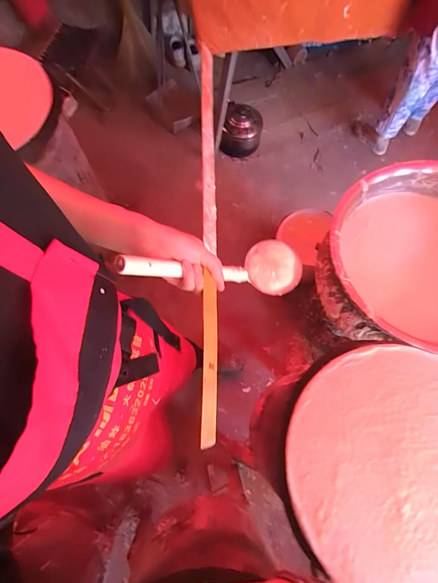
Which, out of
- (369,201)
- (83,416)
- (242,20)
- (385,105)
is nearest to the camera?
(83,416)

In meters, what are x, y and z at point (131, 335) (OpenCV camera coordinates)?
(-0.123, 0.062, 0.441)

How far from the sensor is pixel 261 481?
3.901 ft

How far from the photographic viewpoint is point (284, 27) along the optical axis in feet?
3.492

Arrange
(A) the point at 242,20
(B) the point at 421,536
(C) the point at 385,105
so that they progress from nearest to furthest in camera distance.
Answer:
(B) the point at 421,536 → (A) the point at 242,20 → (C) the point at 385,105

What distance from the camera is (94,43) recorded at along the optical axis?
1515mm

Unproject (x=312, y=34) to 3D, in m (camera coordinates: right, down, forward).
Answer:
(0.332, -0.909, 1.118)

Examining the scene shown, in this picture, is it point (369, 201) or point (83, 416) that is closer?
point (83, 416)

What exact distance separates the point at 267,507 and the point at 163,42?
2.271 m

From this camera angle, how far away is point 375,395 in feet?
1.713

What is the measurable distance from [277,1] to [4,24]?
4.435 feet

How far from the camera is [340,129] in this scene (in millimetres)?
1729

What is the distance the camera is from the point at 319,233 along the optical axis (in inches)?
50.89

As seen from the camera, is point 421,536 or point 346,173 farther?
point 346,173

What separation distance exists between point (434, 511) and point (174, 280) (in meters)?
0.507

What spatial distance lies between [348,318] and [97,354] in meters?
0.710

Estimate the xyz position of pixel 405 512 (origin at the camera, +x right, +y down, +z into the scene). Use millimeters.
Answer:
(272, 321, 460)

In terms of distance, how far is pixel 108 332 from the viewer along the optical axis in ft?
1.002

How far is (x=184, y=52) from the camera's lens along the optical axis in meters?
1.721

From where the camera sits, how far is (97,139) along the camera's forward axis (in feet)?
5.415

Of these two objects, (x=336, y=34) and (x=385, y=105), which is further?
(x=385, y=105)

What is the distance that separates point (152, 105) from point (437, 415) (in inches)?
69.37

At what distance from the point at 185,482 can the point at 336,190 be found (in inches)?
58.31
